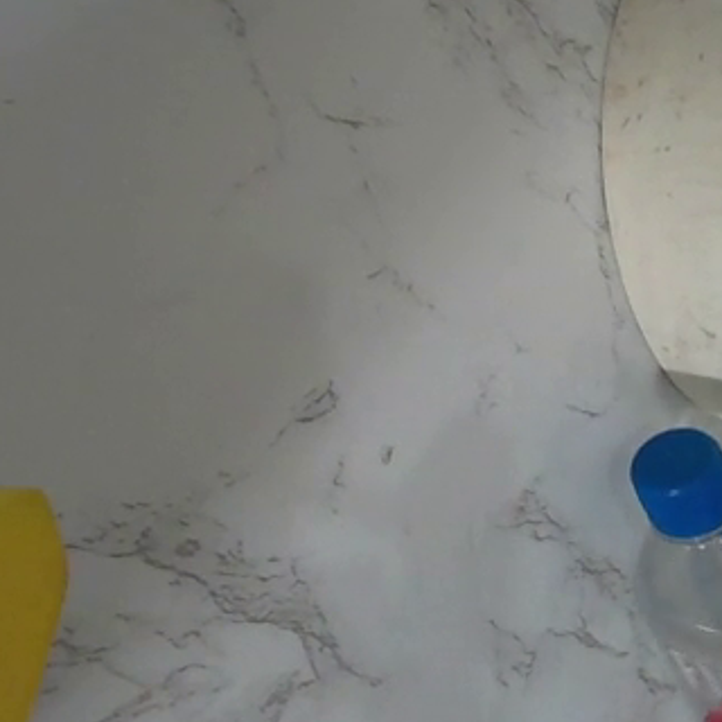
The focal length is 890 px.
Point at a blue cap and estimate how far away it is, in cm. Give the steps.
Location: (680, 472)
Opposite edges: (660, 433), (710, 532)
Span in the image = √((710 - 660)² + (532 - 433)²) = 111 px
Actual span ≈ 3.3 cm
Distance from the camera = focal length × actual span / span in the image = 890 × 3.3 / 111 = 26.5 cm
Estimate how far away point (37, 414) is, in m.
0.173
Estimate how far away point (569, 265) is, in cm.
28.2
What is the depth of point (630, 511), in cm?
30.8
